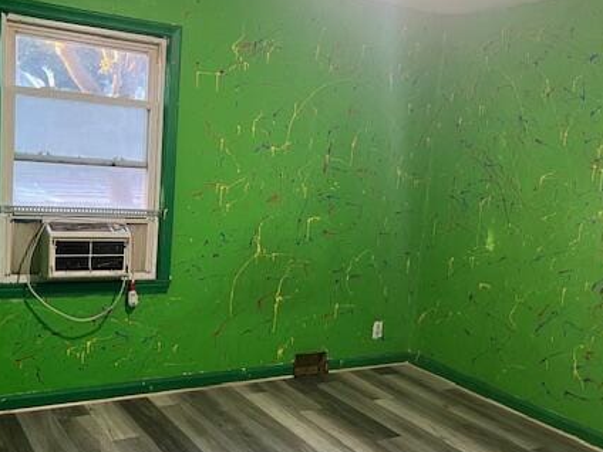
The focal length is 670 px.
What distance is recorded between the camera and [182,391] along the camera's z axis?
3.75m

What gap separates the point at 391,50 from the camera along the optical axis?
4254mm

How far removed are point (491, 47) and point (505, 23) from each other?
0.16m

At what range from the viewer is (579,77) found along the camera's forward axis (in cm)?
363

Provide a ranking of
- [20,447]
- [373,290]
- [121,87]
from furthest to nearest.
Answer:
[373,290] > [121,87] > [20,447]

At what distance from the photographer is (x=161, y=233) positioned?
3.60 m

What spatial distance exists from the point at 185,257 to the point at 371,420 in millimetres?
1349

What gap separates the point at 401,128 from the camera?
4.39m

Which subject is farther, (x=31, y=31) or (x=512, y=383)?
(x=512, y=383)

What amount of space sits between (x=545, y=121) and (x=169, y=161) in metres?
2.06

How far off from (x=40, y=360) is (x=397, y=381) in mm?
2181

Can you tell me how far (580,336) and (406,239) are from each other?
1.32 meters

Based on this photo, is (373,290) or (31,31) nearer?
(31,31)

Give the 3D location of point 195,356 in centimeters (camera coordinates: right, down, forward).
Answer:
(-61, 74, 379)

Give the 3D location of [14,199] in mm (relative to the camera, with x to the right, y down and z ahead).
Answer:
(-1392, -128, 3227)

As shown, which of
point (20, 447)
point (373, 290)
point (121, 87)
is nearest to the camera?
point (20, 447)

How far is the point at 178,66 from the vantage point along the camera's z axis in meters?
3.52

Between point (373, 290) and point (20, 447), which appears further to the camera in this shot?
point (373, 290)

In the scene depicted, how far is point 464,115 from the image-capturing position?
14.2 feet

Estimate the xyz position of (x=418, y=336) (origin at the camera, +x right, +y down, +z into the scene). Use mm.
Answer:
(803, 758, 4623)

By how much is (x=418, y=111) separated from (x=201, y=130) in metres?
1.53

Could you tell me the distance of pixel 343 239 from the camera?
425 centimetres

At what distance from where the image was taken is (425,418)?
3.70m
